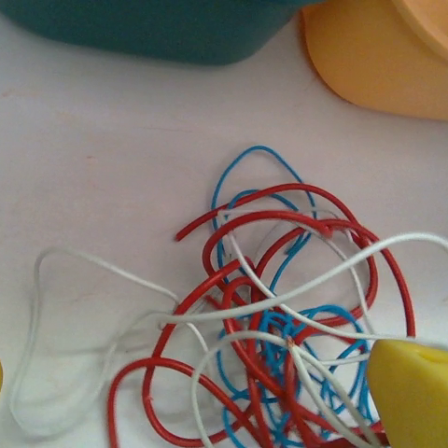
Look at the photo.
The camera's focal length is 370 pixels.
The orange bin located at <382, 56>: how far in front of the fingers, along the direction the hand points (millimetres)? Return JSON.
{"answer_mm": 115}
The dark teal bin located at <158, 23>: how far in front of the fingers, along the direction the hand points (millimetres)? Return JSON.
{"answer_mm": 89}
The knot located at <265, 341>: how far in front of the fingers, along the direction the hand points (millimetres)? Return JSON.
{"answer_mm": 42}
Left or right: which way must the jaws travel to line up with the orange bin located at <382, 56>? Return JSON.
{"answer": "right"}
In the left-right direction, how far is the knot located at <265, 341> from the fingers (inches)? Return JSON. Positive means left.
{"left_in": -1.3}
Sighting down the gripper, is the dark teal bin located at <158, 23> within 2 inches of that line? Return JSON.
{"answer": false}
